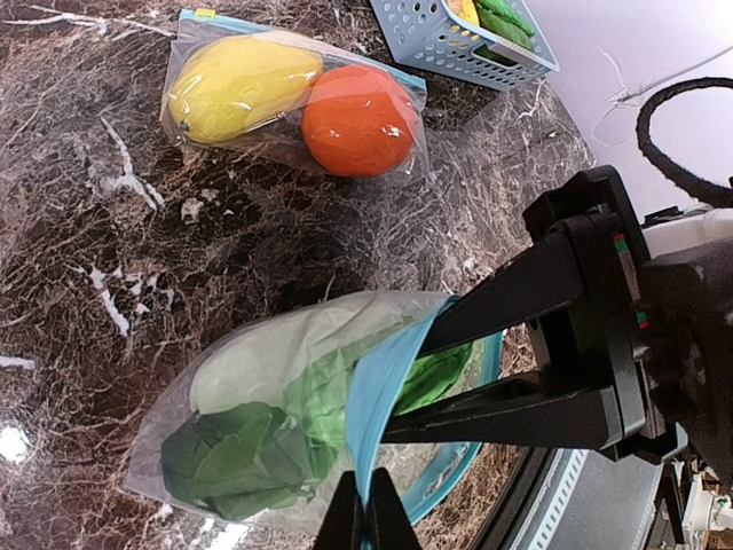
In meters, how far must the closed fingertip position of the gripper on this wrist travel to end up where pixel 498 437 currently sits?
0.044

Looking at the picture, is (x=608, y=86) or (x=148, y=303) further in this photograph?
(x=608, y=86)

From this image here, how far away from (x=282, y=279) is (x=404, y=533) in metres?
0.185

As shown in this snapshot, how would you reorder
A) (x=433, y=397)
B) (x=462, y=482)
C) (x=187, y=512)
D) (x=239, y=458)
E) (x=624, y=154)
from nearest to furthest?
(x=239, y=458) < (x=433, y=397) < (x=187, y=512) < (x=462, y=482) < (x=624, y=154)

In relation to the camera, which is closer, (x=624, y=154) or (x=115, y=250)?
(x=115, y=250)

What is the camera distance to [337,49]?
8.69 inches

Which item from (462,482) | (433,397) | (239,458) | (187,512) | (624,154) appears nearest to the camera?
(239,458)

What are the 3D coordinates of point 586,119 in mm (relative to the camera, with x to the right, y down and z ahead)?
(439, -299, 620)

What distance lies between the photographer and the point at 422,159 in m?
0.322

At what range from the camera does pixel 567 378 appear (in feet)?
0.389

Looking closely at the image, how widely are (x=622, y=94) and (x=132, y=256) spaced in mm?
764

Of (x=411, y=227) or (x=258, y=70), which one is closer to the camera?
(x=258, y=70)

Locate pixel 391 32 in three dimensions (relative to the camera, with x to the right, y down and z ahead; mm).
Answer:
(33, -232, 324)

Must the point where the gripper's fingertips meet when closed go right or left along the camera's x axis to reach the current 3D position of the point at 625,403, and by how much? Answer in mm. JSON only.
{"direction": "right", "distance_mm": 78}

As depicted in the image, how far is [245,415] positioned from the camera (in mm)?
123

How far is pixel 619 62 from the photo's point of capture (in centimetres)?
50.7

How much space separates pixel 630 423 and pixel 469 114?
363mm

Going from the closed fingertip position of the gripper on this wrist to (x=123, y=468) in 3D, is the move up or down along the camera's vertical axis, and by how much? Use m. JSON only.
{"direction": "down", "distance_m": 0.044}

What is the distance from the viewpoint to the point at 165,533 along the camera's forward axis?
0.162 m

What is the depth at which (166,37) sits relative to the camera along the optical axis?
0.218 m

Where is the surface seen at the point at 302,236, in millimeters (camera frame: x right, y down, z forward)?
(-34, -25, 246)

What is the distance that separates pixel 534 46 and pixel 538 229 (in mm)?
379

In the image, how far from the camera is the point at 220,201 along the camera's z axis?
0.221 meters

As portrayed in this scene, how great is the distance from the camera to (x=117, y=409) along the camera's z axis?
167 mm

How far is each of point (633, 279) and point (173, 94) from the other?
216 mm

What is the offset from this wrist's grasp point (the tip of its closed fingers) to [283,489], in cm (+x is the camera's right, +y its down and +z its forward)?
(-2.6, 1.4, 1.9)

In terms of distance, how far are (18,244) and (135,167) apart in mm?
80
